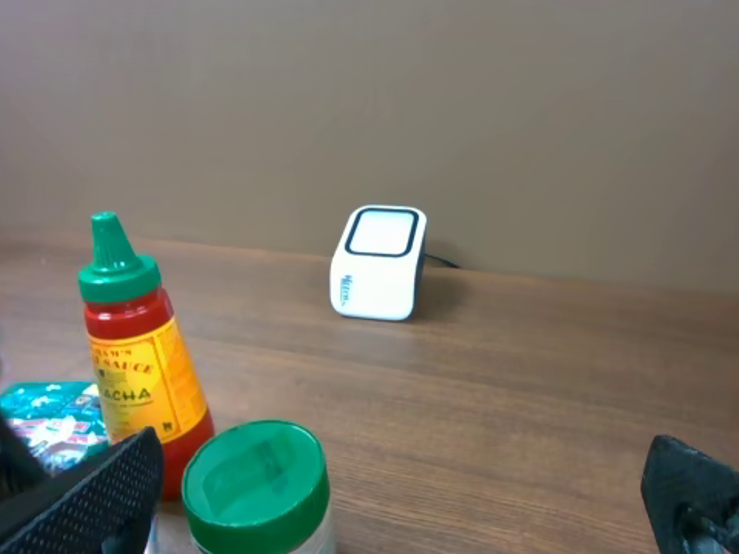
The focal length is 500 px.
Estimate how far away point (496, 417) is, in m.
0.39
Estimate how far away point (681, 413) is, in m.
0.39
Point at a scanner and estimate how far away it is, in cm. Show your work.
Position in the image: (379, 263)
Opposite edges: (333, 257), (420, 265)
Size in the image = √((420 − 333)² + (265 − 257)²) = 87 px
Physical size ≈ 9.2 cm
Distance from the camera = focal length × physical size ÷ size in the image = 500 × 9.2 ÷ 87 = 52.9 cm
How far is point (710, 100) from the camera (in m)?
0.50
